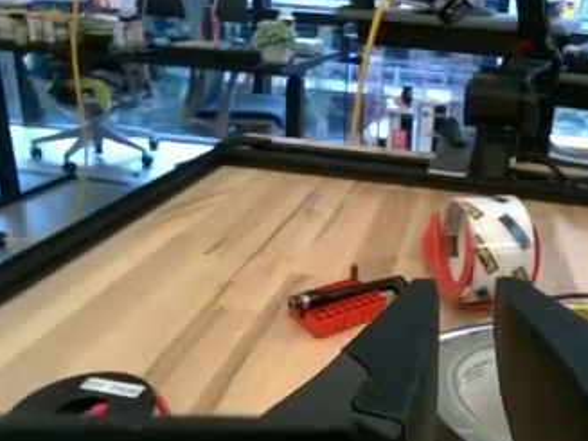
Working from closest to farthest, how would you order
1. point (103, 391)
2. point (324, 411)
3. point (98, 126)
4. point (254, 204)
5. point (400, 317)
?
point (324, 411)
point (400, 317)
point (103, 391)
point (254, 204)
point (98, 126)

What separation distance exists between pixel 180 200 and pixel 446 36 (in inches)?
25.50

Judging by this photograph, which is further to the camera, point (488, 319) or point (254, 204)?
point (254, 204)

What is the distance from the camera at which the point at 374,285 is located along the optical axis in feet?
1.536

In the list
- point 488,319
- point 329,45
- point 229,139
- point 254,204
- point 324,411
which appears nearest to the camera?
point 324,411

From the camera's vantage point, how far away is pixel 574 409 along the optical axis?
61 mm

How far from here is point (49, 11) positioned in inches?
92.45

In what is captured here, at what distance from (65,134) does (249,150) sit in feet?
10.435

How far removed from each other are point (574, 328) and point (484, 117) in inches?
26.24

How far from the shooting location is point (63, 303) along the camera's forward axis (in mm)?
484

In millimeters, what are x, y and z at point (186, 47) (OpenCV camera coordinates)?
(-365, -608, 2135)

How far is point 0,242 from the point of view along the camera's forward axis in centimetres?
263.0

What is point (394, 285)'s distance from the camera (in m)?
0.474

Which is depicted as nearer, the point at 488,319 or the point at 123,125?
the point at 488,319

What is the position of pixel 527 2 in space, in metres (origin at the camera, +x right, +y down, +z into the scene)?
(0.314, -0.295, 0.735)

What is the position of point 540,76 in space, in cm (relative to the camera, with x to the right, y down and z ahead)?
(38.3, -22.5, 84.9)

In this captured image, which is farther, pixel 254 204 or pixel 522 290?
pixel 254 204

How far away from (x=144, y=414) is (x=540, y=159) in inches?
24.60

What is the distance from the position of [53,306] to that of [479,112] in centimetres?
50.0

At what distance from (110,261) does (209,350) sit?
173mm

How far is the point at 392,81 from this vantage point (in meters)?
3.178

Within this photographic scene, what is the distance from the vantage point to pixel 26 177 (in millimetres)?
3412

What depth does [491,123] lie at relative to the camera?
697mm
